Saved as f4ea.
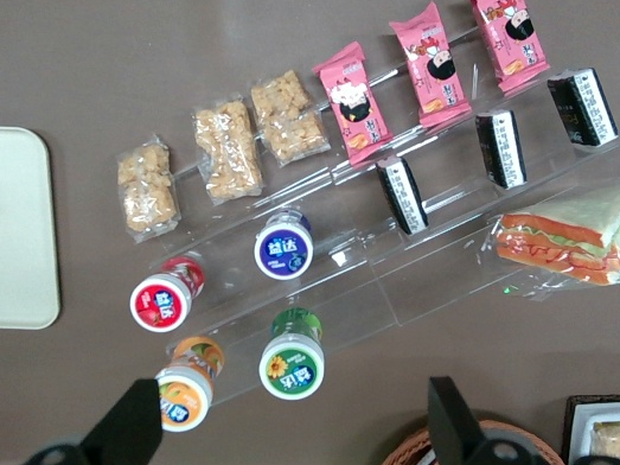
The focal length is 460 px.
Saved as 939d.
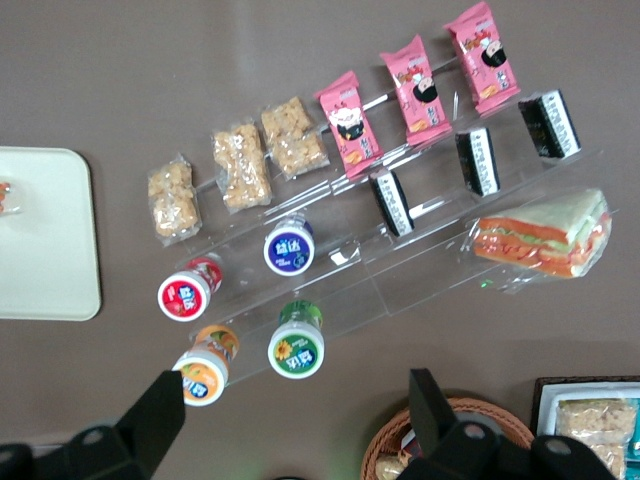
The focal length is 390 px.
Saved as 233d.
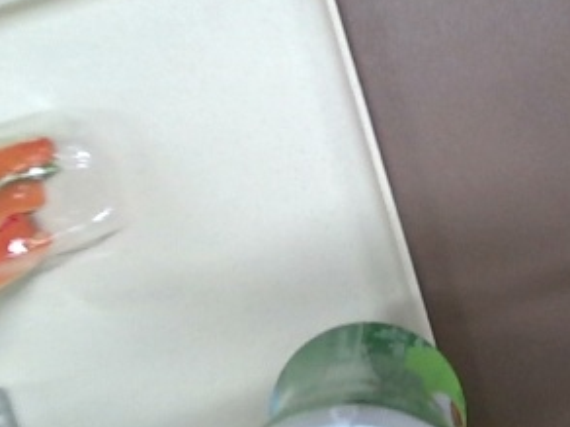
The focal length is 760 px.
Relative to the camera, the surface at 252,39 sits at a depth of 29.5 centimetres.
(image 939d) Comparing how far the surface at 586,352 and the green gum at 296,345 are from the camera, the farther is the surface at 586,352.
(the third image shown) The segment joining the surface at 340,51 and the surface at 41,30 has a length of 11.6 centimetres.
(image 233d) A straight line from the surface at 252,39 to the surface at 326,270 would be 9.4 centimetres long.
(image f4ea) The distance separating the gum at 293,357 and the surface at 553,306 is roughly 41.5 centimetres.
